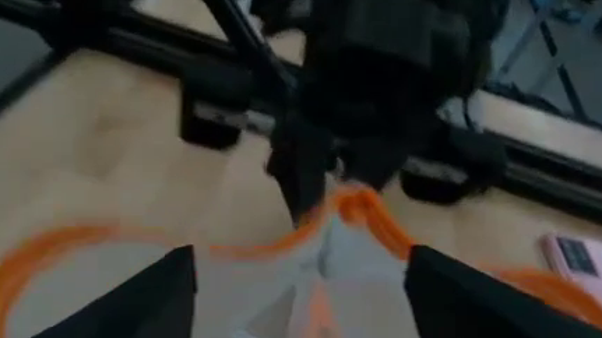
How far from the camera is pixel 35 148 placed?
0.367 metres

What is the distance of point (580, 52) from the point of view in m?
3.195

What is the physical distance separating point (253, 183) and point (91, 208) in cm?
13.8

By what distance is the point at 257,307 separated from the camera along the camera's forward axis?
31.9 cm

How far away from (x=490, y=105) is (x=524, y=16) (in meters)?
3.196

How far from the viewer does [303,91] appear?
0.253m

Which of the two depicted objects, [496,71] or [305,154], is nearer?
[305,154]

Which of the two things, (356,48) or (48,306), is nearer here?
(356,48)

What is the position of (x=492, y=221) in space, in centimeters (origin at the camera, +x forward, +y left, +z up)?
(45.1, -18.2, -5.1)

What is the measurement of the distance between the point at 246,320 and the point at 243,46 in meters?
0.259

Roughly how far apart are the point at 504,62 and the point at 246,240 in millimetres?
2767

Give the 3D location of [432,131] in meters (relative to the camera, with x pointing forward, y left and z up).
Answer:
(0.269, -0.074, 0.021)

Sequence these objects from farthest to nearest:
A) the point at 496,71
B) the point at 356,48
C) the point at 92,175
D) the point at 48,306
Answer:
1. the point at 496,71
2. the point at 92,175
3. the point at 48,306
4. the point at 356,48

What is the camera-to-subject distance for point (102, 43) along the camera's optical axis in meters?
0.477

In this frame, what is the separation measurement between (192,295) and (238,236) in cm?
26.4

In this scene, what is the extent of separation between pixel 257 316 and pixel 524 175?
33.0cm

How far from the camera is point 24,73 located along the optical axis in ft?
1.407

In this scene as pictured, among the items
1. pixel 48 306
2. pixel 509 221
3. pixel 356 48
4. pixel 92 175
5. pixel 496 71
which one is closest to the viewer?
pixel 356 48

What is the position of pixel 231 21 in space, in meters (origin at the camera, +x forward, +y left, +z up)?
(0.425, 0.066, 0.137)

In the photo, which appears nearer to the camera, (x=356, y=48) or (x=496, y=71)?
(x=356, y=48)

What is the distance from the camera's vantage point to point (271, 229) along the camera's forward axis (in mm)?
374

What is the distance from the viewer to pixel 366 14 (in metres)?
0.223

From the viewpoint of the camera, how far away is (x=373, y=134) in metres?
0.254
